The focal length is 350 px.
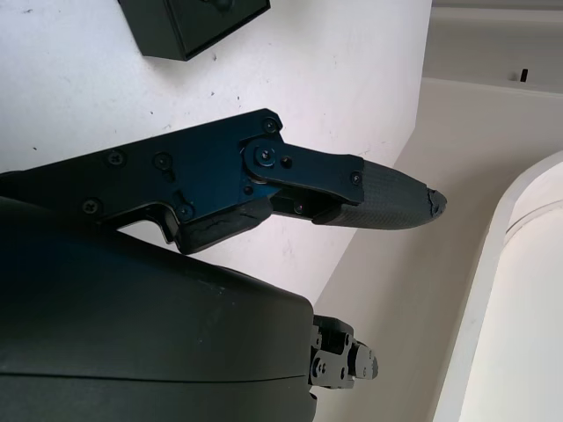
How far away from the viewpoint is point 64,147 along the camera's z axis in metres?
0.189

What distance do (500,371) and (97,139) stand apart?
0.792m

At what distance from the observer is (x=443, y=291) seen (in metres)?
0.733

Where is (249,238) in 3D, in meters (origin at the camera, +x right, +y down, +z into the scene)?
(-0.043, 0.029, 0.377)

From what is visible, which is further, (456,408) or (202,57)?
(456,408)

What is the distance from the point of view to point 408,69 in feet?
2.355

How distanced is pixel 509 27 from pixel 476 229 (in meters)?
0.777

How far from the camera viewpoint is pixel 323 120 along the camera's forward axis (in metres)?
0.453

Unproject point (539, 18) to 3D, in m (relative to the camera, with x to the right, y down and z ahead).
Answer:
(0.779, -0.600, 1.065)

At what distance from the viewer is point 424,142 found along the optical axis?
951 millimetres

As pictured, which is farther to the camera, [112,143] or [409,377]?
[409,377]

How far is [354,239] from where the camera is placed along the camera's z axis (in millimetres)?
817

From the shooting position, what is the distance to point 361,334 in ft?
2.316

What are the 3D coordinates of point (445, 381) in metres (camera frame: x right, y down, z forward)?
(0.250, 0.271, 0.547)

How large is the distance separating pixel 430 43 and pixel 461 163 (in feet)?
1.741

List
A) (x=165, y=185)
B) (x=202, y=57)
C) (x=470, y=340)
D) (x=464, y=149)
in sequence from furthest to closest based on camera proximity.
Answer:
(x=464, y=149), (x=470, y=340), (x=202, y=57), (x=165, y=185)

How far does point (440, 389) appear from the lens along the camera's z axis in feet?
1.897

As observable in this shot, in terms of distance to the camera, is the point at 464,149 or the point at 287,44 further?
the point at 464,149

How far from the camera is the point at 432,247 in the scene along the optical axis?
0.787 meters

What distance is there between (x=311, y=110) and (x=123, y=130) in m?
0.252

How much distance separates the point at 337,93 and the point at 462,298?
0.520 m

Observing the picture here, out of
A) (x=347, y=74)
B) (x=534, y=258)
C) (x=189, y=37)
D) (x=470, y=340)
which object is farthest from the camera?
(x=534, y=258)

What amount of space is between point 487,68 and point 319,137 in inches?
36.57
